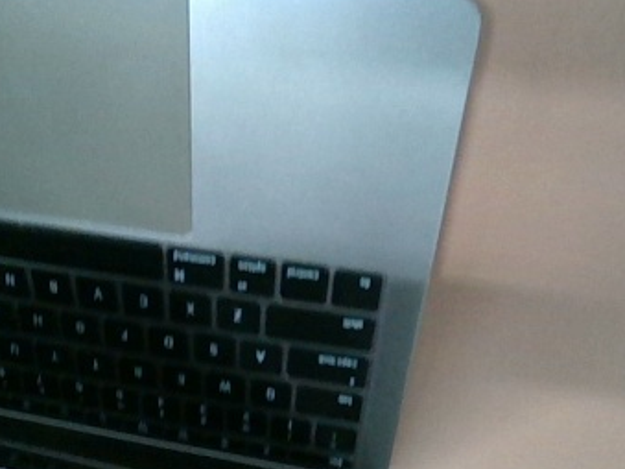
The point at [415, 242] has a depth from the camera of 245 mm.
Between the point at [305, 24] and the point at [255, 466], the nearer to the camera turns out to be the point at [305, 24].
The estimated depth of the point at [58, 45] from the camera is 230 mm.
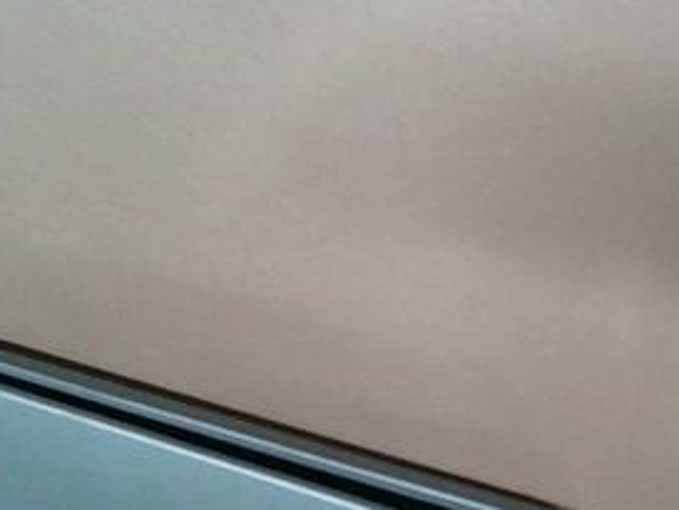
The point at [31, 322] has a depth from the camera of 204 mm.
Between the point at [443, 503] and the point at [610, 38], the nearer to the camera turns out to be the point at [610, 38].
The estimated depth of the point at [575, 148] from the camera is 158 mm.
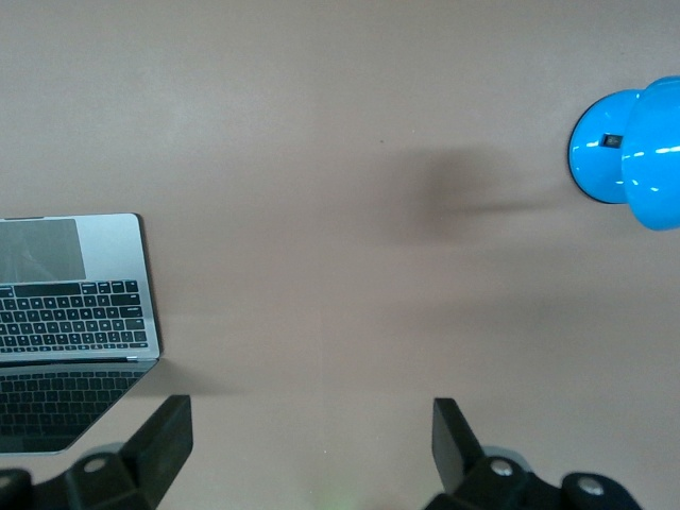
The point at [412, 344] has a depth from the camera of 588 mm.
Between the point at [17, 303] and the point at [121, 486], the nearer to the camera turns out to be the point at [121, 486].
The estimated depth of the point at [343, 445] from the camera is 625 mm.
